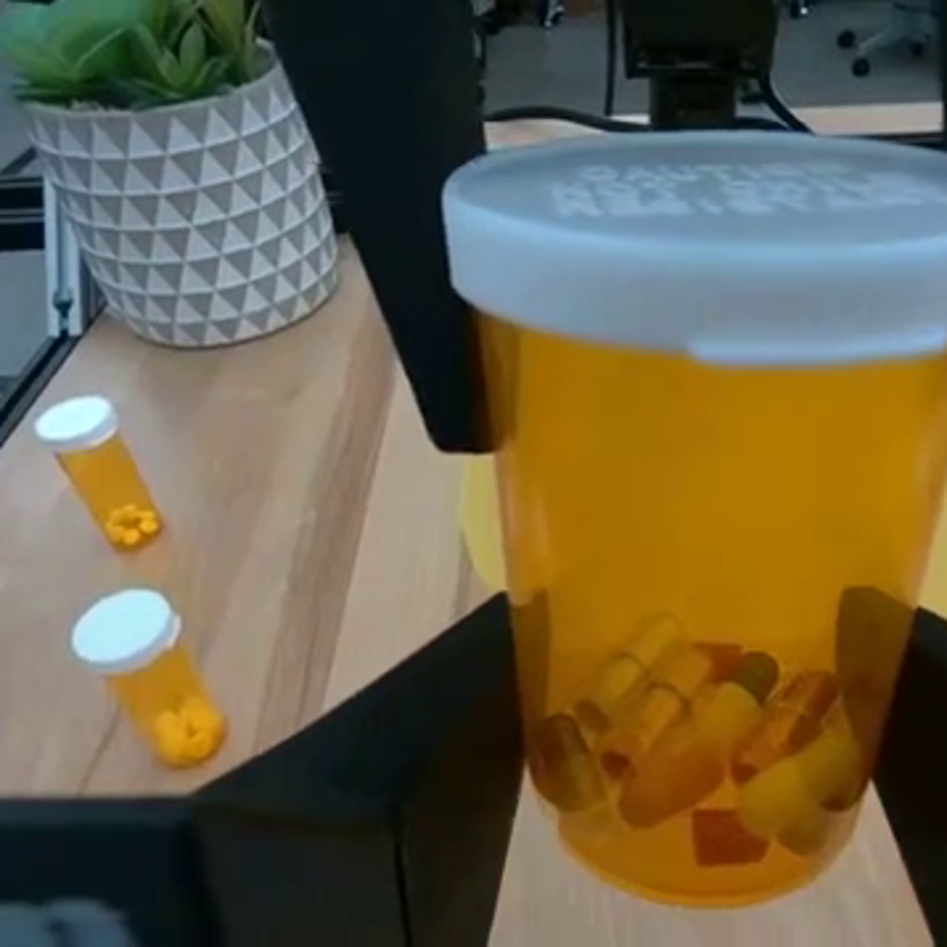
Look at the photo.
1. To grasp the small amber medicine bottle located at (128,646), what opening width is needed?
2.4 cm
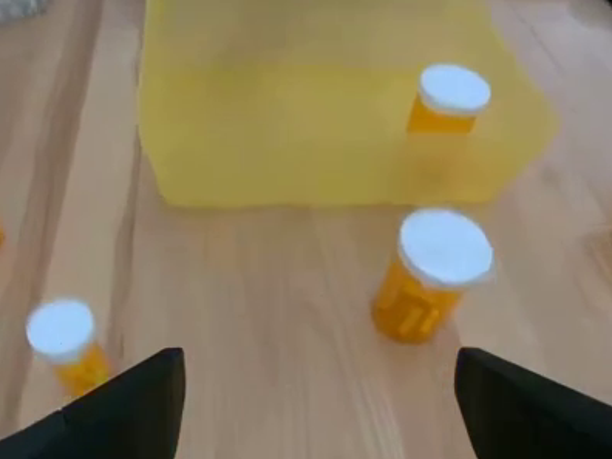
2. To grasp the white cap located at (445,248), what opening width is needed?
4.5 cm
